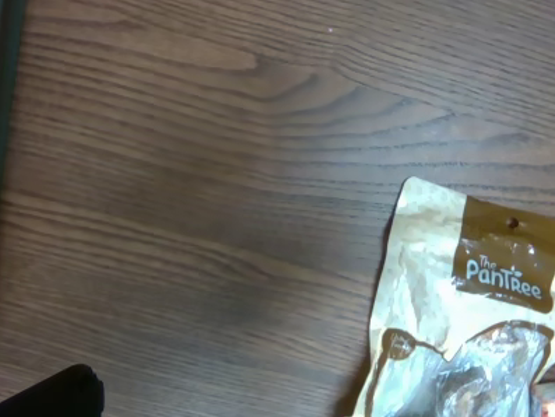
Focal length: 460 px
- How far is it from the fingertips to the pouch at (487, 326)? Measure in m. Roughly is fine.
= 0.22
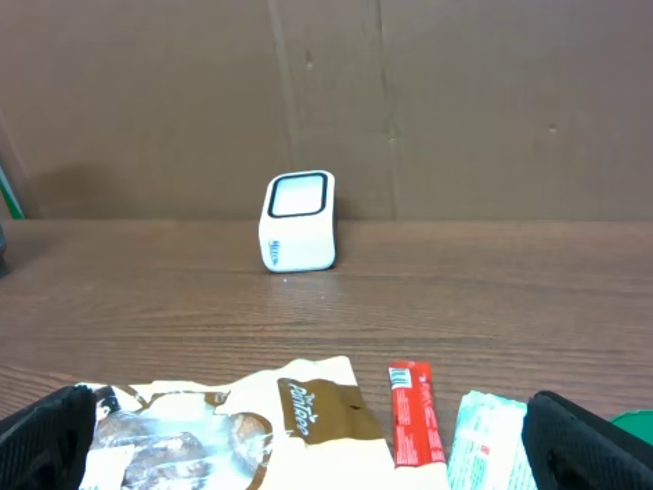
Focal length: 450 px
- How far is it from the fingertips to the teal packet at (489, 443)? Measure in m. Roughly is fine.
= 0.21
